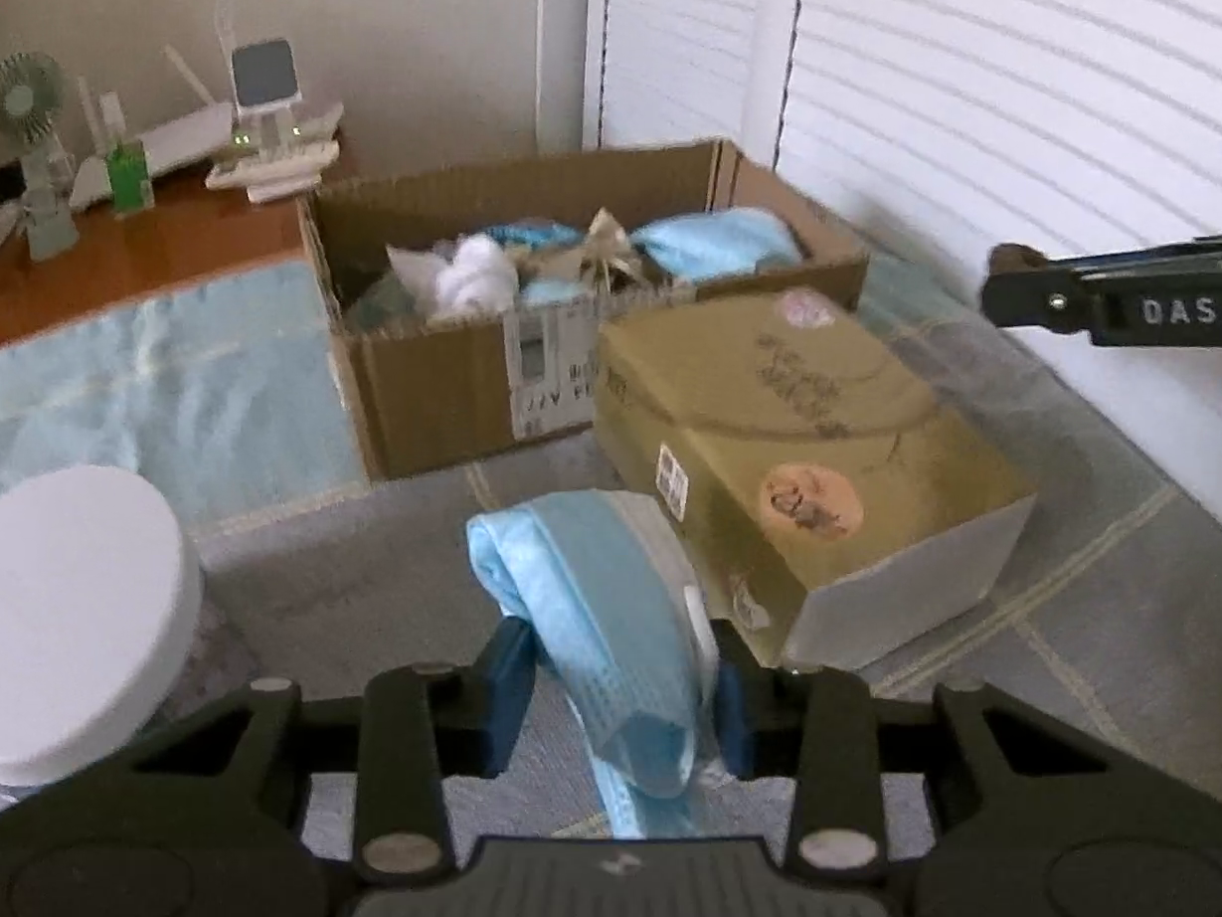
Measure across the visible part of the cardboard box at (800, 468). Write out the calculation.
Physical size ≈ 14.2 cm
Opposite edges: (656, 311), (940, 621)
Apparent size = sqrt((940 - 656)^2 + (621 - 311)^2) = 420 px
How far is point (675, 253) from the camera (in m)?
0.34
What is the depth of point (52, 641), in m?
0.14
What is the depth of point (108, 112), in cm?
52.6
